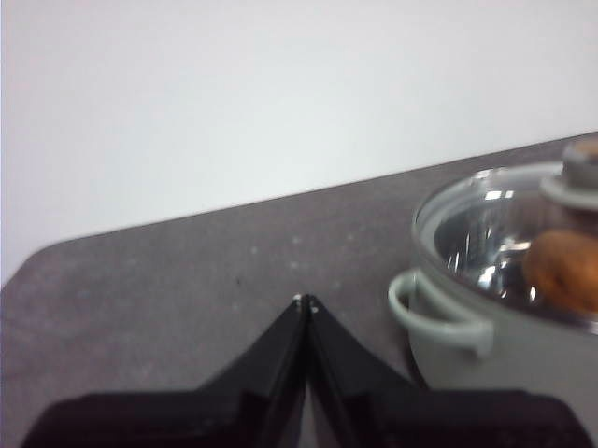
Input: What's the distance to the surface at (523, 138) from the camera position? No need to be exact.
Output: 35 inches
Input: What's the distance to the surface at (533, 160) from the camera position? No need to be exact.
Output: 31 inches
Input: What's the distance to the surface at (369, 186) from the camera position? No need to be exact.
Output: 32 inches
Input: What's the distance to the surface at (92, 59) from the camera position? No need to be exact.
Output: 26 inches
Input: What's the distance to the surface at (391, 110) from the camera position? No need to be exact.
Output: 32 inches
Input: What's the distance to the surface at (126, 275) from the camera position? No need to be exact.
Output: 24 inches
